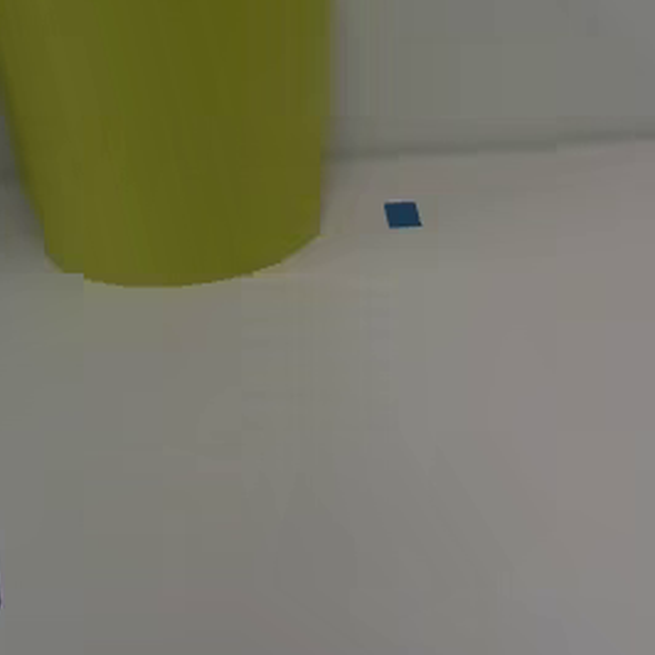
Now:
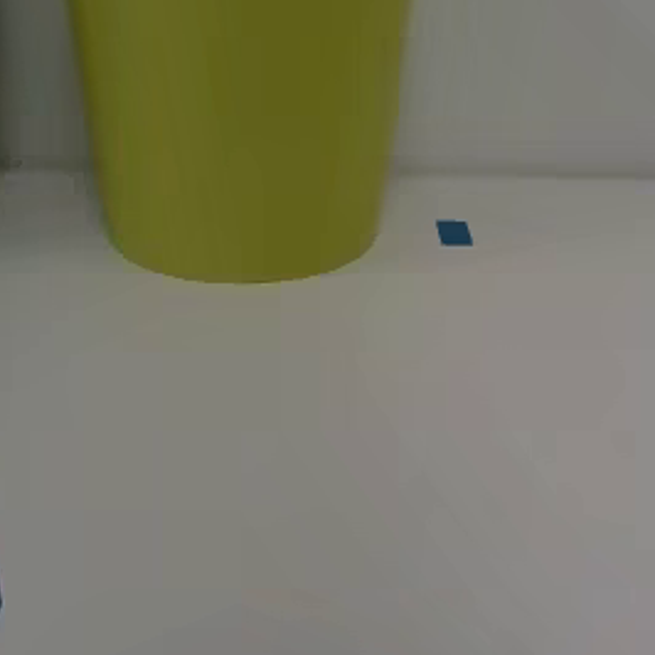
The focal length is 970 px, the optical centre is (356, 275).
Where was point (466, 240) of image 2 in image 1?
[415, 221]
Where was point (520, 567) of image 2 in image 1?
[470, 567]
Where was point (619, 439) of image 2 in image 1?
[574, 420]
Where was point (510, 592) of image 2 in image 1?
[460, 595]
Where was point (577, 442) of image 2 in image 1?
[530, 426]
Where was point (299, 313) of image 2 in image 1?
[240, 312]
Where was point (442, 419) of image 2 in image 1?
[388, 414]
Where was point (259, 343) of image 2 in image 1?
[198, 347]
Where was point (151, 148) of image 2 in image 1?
[72, 152]
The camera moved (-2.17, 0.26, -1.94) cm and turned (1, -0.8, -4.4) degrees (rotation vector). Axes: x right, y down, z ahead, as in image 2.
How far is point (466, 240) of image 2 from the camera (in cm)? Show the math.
Same point in image 1: (415, 221)
Lens distortion: small
With the camera's turn undone = (415, 221) rotated by (-1, 0.8, 4.4) degrees = (432, 243)
Disparity in x = 432 − 466 = -34 px
Pixels from centre = 432 − 356 = 76 px
Depth = (focal length × move right − pixels from centre × move ahead) ÷ disparity = (970 × (-2.17) − 76 × (-1.94)) ÷ (-34) = (-2104.9 − (-147.44)) ÷ (-34) = -1957.46 ÷ (-34) = 57.6 cm
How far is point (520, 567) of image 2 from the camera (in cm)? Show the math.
Same point in image 1: (470, 567)
Lens distortion: small
With the camera's turn undone = (470, 567) rotated by (-1, 0.8, 4.4) degrees = (461, 595)
Disparity in x = 461 − 520 = -59 px
Pixels from centre = 461 − 356 = 105 px
Depth = (focal length × move right − pixels from centre × move ahead) ÷ disparity = (970 × (-2.17) − 105 × (-1.94)) ÷ (-59) = (-2104.9 − (-203.7)) ÷ (-59) = -1901.2 ÷ (-59) = 32.2 cm
